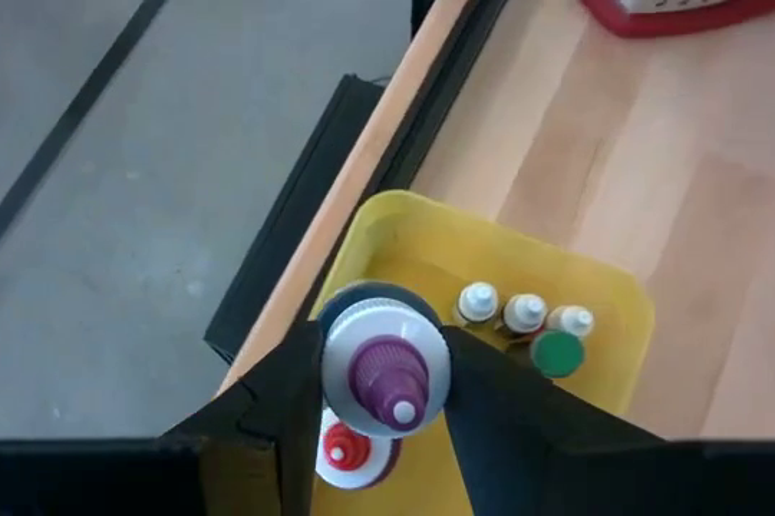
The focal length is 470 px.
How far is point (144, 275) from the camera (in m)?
1.19
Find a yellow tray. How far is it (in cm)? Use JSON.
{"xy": [614, 293], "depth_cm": 19.1}
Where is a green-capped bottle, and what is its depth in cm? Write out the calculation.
Position in the image: (559, 356)
Opposite edges: (530, 354), (584, 354)
Size in the image = 584 - 530 = 54 px
True size ~ 2.0 cm
Distance from the camera = focal length * true size / size in the image = 470 * 2.0 / 54 = 17.4 cm
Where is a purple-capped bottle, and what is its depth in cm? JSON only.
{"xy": [388, 376], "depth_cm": 8.5}
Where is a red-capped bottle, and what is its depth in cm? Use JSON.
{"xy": [342, 452], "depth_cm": 13.8}
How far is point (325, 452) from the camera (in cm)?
13.9
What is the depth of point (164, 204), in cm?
124.3
